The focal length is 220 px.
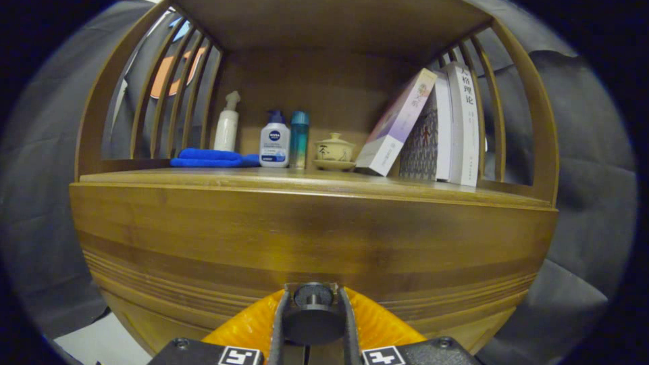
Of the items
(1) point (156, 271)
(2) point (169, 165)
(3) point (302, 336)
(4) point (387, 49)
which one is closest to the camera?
(3) point (302, 336)

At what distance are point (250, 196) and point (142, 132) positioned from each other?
10.92 inches

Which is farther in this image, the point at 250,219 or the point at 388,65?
the point at 388,65

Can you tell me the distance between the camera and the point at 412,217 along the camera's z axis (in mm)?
129

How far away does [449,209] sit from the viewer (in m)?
0.130

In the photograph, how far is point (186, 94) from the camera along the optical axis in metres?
0.336

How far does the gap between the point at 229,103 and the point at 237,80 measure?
8.9 centimetres

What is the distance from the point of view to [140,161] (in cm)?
23.8

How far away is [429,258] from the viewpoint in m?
0.134

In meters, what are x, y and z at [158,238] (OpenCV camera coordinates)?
(-0.125, 0.044, 0.122)

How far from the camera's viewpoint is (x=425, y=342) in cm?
5.4

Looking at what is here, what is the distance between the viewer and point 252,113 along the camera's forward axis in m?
0.459

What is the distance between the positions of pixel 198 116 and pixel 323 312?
0.486 metres

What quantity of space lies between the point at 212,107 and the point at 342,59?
34.3 cm

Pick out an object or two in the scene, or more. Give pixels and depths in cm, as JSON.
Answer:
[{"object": "countertop", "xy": [231, 177], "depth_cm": 12.9}, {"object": "folded blue cloth", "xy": [211, 158], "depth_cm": 32.6}, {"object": "white spray bottle", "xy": [227, 124], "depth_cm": 41.4}, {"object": "lidded tea cup", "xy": [335, 150], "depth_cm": 39.6}, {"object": "white pump bottle", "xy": [275, 141], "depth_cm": 42.2}]

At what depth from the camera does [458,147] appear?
0.306m

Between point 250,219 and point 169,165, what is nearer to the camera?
point 250,219

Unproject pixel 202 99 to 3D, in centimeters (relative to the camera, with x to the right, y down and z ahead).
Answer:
(-27.3, -22.7, 40.4)
